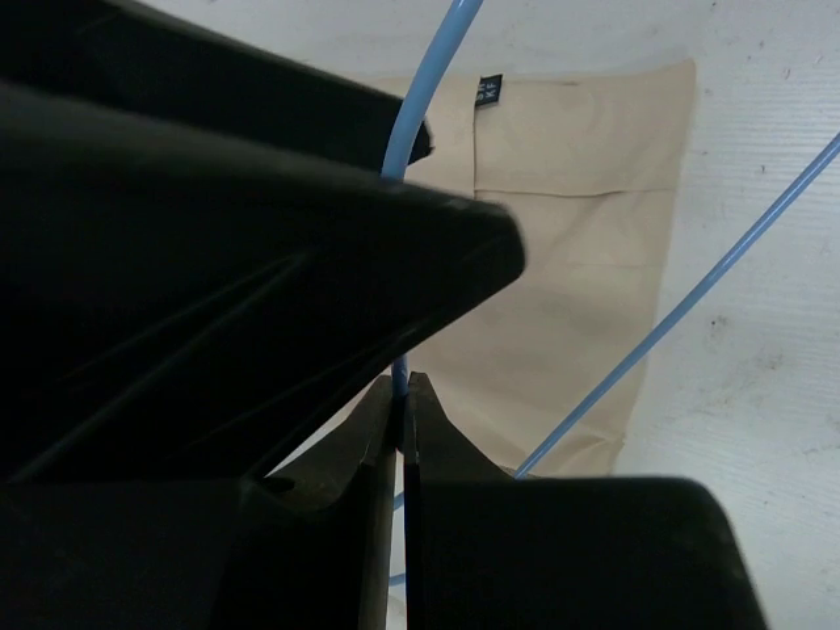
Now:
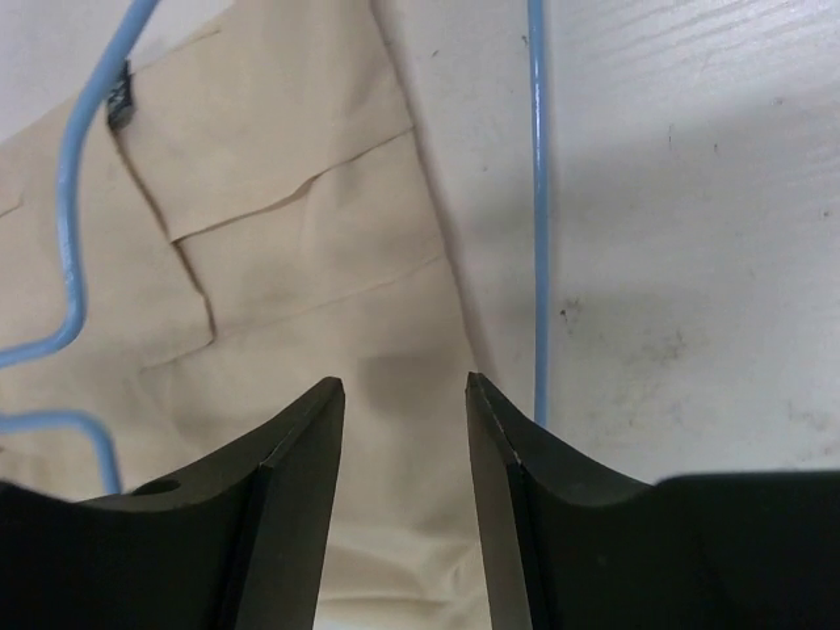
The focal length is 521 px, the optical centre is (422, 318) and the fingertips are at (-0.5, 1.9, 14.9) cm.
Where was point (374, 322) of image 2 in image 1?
[597, 285]
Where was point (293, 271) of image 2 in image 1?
[557, 237]
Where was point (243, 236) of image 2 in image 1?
[531, 205]
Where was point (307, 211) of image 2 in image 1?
[600, 208]
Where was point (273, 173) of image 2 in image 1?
[577, 178]
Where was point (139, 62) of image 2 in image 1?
[510, 78]
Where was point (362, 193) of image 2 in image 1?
[641, 211]
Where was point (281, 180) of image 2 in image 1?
[585, 184]
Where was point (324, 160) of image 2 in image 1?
[633, 186]
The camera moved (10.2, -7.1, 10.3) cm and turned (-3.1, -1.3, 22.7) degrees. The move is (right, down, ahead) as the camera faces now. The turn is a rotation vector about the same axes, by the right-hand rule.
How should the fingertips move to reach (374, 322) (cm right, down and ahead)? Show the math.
Same point in image 1: (597, 285)
Lens distortion: small
Without the rotation = (597, 285) rotated by (3.1, 1.3, -22.7) degrees = (579, 188)
Disparity in x = 579 − 374 = 205 px
Pixels from centre = 579 − 422 = 157 px
Depth = (focal length × move right − pixels from centre × move ahead) ÷ disparity = (521 × 10.2 − 157 × 10.3) ÷ 205 = (5314.2 − 1617.1) ÷ 205 = 3697.1 ÷ 205 = 18.0 cm
Right of the camera = (x − centre x) × depth ÷ focal length = (374 − 422) × 18.0 ÷ 521 = -1.7 cm
Down from the camera = (y − centre y) × depth ÷ focal length = (322 − 318) × 18.0 ÷ 521 = 0.1 cm
Offset = (right, down, depth) − fingertips = (-1.7, 0.1, 18.0) − (-0.5, 1.9, 14.9) = (-1.2, -1.8, 3.1) cm
Between the fingers? no
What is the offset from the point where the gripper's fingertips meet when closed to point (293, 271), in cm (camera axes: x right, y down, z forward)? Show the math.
Same point in image 1: (557, 237)
Lens distortion: small
Without the rotation = (557, 237) rotated by (3.1, 1.3, -22.7) degrees = (523, 159)
Disparity in x = 523 − 293 = 230 px
Pixels from centre = 523 − 422 = 101 px
Depth = (focal length × move right − pixels from centre × move ahead) ÷ disparity = (521 × 10.2 − 101 × 10.3) ÷ 230 = (5314.2 − 1040.3) ÷ 230 = 4273.9 ÷ 230 = 18.6 cm
Right of the camera = (x − centre x) × depth ÷ focal length = (293 − 422) × 18.6 ÷ 521 = -4.6 cm
Down from the camera = (y − centre y) × depth ÷ focal length = (271 − 318) × 18.6 ÷ 521 = -1.7 cm
Offset = (right, down, depth) − fingertips = (-4.6, -1.7, 18.6) − (-0.5, 1.9, 14.9) = (-4.1, -3.6, 3.7) cm
Between the fingers? no
